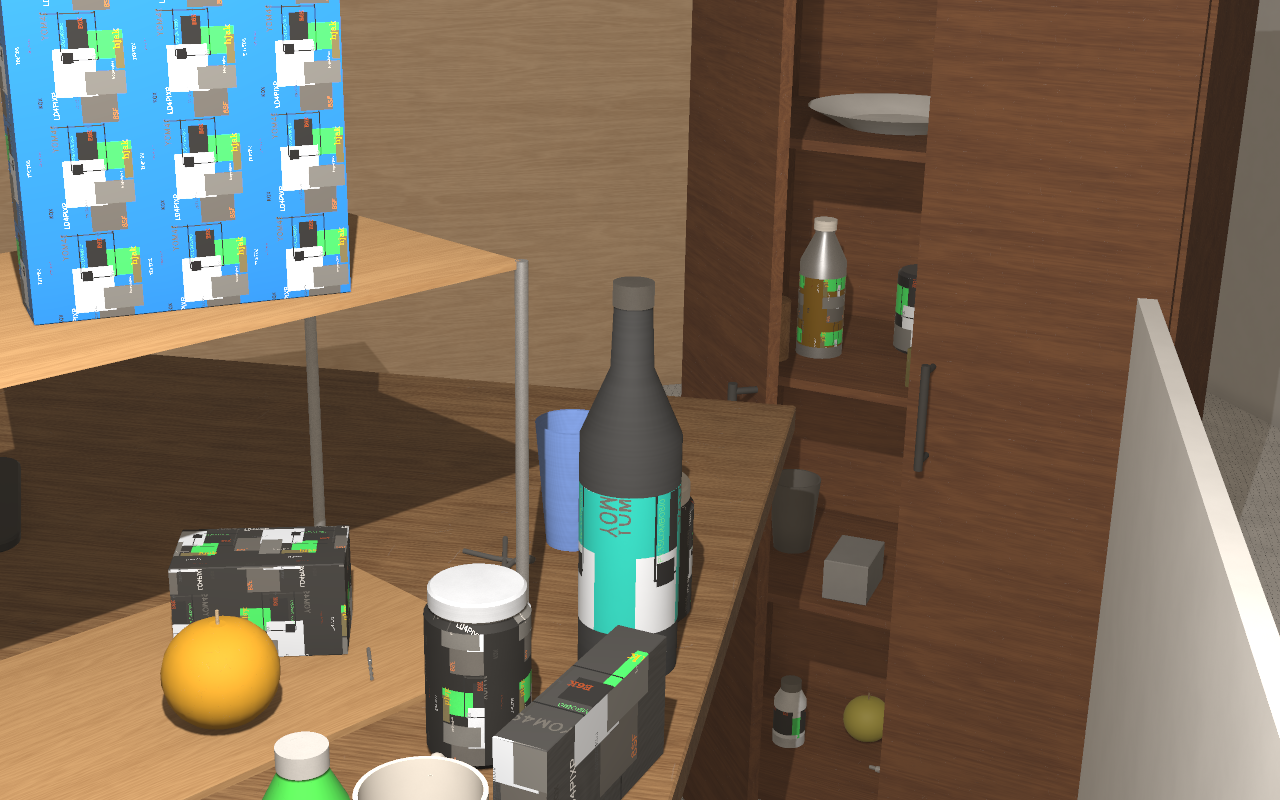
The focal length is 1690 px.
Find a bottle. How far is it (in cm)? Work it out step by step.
Location: (630, 487)
Endpoints: (579, 474), (681, 475)
Size in the image = sqrt((681 - 579)**2 + (475 - 474)**2) = 102 px
Actual size ~ 7.4 cm
Depth = focal length * actual size / size in the image = 1690 * 7.4 / 102 = 122.6 cm
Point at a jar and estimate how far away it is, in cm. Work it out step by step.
Location: (475, 659)
Endpoints: (425, 666), (531, 666)
Size in the image = 531 - 425 = 106 px
Actual size ~ 7.1 cm
Depth = focal length * actual size / size in the image = 1690 * 7.1 / 106 = 113.2 cm
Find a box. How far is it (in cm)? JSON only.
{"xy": [588, 725], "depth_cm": 105.1}
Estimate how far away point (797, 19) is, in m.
2.338
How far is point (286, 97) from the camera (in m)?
1.058
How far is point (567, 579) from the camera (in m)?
1.438
